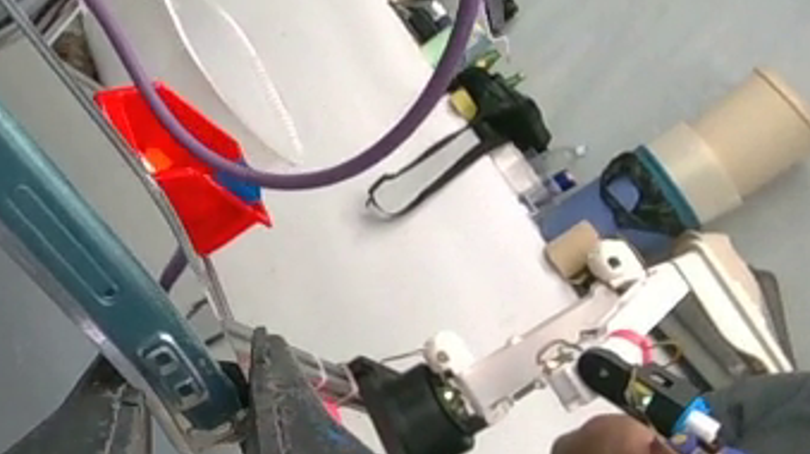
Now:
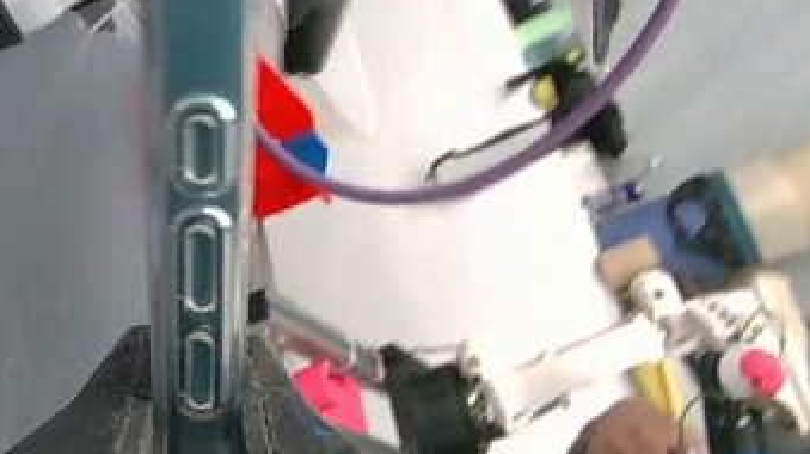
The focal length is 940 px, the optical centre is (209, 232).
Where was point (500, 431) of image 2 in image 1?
[482, 422]
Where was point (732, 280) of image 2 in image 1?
[676, 246]
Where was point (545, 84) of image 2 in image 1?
[461, 94]
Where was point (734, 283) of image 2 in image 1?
[679, 248]
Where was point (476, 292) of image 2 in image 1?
[436, 306]
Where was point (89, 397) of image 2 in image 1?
on the gripper
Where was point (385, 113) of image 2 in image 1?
[314, 149]
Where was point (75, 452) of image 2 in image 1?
on the gripper
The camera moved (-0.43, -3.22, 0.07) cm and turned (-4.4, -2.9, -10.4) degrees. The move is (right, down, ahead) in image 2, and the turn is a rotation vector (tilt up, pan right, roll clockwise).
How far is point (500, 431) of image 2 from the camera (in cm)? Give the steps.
In image 1: (482, 422)
Lens distortion: small
With the camera's turn undone = (482, 422) rotated by (4.4, 2.9, 10.4) degrees = (497, 401)
Shift in y = 401 - 431 = -30 px
Pixels from centre = 401 - 232 = 169 px
Depth = (focal length × move down - pixels from centre × move ahead) / shift = (940 × (-3.22) - 169 × 0.07) / (-30) = (-3026.8 - 11.83) / (-30) = -3038.63 / (-30) = 101.3 cm
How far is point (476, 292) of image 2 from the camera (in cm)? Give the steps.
In image 1: (436, 306)
Lens distortion: small
With the camera's turn undone = (436, 306) rotated by (4.4, 2.9, 10.4) degrees = (475, 279)
Shift in y = 279 - 292 = -13 px
Pixels from centre = 279 - 232 = 47 px
Depth = (focal length × move down - pixels from centre × move ahead) / shift = (940 × (-3.22) - 47 × 0.07) / (-13) = (-3026.8 - 3.29) / (-13) = -3030.09 / (-13) = 233.1 cm
